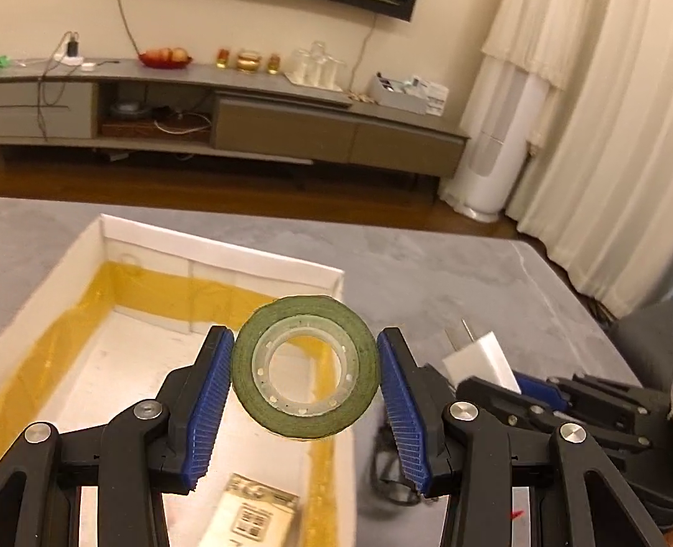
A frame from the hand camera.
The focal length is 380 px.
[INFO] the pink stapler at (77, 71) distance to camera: not in the image
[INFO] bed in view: false
[INFO] line length the long low cabinet at (214, 124) to pixel (321, 63): 0.54 m
